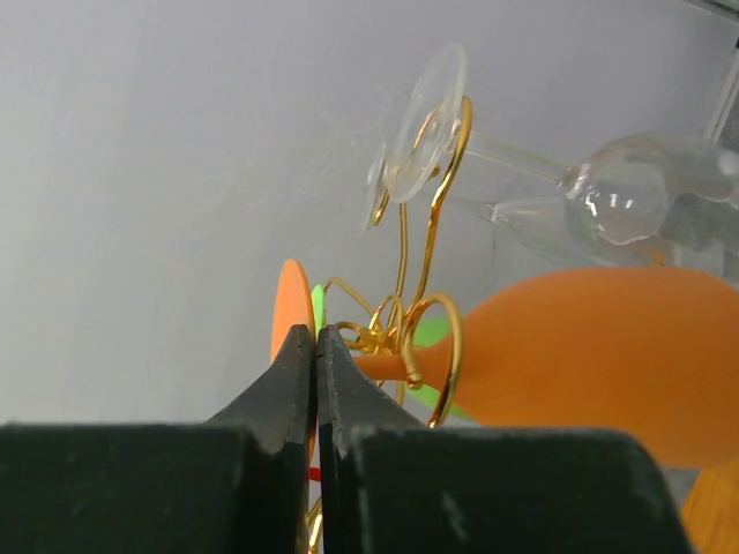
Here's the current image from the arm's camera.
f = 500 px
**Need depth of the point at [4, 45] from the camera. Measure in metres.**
0.451

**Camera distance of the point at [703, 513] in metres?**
0.403

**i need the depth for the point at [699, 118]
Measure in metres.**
0.564

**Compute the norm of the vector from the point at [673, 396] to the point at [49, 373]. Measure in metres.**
0.571

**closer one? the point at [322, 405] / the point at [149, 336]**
point at [322, 405]

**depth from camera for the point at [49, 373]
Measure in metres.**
0.516

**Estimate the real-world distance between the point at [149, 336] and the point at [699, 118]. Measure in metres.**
0.637

